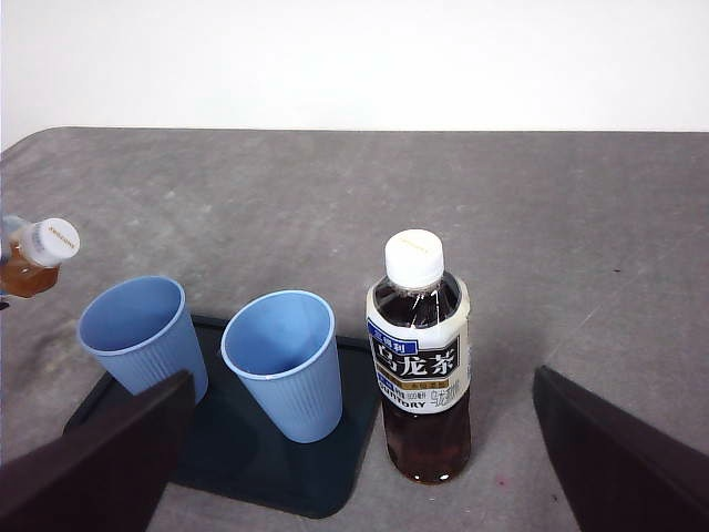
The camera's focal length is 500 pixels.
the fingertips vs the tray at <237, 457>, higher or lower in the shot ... Higher.
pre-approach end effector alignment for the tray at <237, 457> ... 10.3 cm left, 22.1 cm down.
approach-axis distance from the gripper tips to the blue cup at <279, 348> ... 25.6 cm.
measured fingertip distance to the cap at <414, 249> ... 14.7 cm.
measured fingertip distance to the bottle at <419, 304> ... 14.9 cm.
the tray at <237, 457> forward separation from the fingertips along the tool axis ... 21.9 cm.
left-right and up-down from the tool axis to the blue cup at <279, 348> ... 7.0 cm left, 14.2 cm down.
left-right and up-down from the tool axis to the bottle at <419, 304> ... 3.0 cm right, 4.5 cm down.
